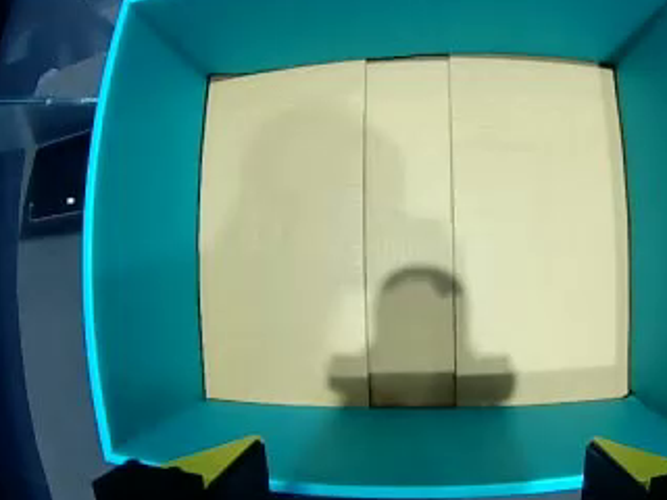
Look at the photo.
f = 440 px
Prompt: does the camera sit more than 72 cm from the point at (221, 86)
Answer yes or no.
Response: No

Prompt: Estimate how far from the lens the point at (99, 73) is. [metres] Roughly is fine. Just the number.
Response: 0.42

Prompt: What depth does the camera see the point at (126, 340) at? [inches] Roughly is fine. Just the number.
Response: 10

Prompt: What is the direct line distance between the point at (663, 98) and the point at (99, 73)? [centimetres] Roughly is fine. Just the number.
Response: 54

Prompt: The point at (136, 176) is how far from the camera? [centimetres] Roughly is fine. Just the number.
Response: 28

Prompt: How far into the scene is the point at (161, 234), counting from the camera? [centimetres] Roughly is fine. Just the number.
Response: 32

